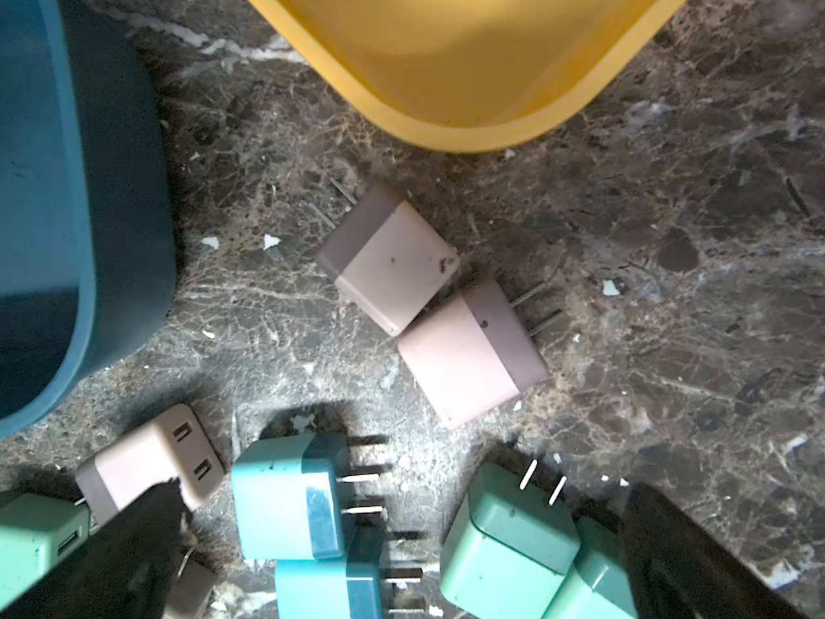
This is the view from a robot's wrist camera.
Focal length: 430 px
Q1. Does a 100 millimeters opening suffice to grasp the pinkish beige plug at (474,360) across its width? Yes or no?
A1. Yes.

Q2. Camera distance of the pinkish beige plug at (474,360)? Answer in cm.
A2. 16

